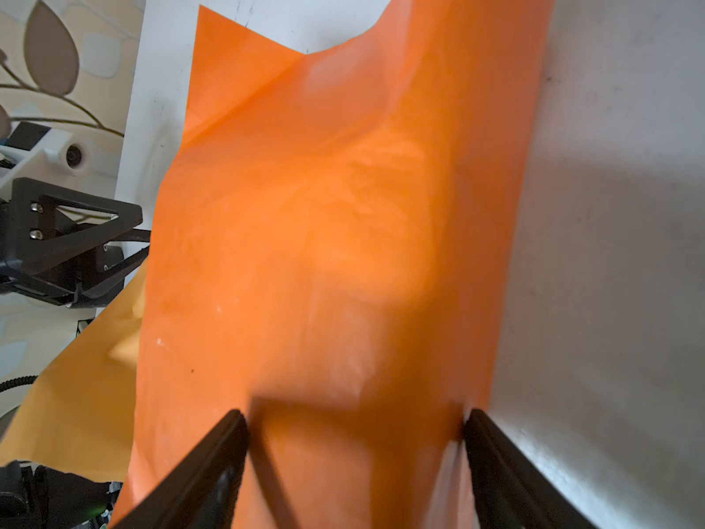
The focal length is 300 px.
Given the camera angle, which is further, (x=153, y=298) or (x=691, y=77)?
(x=153, y=298)

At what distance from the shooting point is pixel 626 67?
0.100 meters

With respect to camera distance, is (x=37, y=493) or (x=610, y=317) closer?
(x=610, y=317)

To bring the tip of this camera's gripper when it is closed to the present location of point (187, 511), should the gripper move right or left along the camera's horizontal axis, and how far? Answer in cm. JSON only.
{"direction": "left", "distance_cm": 3.7}

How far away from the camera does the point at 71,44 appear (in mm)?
451

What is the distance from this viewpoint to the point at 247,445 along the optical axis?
9.9cm

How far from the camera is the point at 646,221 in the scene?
0.097m

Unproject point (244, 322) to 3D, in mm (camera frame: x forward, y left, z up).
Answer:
(100, 36, -18)

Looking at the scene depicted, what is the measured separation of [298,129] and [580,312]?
115 mm

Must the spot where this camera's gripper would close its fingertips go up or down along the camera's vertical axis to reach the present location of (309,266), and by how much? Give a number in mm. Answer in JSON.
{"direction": "up", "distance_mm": 49}

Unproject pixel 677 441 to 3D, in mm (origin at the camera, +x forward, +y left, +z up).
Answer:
(91, -99, -50)

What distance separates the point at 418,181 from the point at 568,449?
4.23 inches

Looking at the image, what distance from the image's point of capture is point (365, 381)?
0.077m

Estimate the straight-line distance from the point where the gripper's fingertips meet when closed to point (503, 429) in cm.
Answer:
6.5

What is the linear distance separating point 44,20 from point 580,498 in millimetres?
739

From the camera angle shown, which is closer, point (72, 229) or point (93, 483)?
point (72, 229)

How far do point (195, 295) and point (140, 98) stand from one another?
0.483m

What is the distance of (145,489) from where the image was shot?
0.445 ft

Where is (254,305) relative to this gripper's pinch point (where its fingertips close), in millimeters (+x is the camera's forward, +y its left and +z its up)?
(2, 33, 37)

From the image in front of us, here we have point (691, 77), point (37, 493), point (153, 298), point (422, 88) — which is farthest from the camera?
point (37, 493)

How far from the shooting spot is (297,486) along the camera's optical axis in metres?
0.086

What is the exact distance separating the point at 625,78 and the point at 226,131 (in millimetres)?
151

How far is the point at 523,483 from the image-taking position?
6.7cm

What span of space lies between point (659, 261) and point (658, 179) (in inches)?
0.98

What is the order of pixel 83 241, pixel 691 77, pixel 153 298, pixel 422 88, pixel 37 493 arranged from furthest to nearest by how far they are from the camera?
pixel 37 493 → pixel 83 241 → pixel 153 298 → pixel 691 77 → pixel 422 88

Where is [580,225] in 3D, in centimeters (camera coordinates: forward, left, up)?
(10.7, -8.2, 1.3)

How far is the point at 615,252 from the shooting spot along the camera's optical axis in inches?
3.98
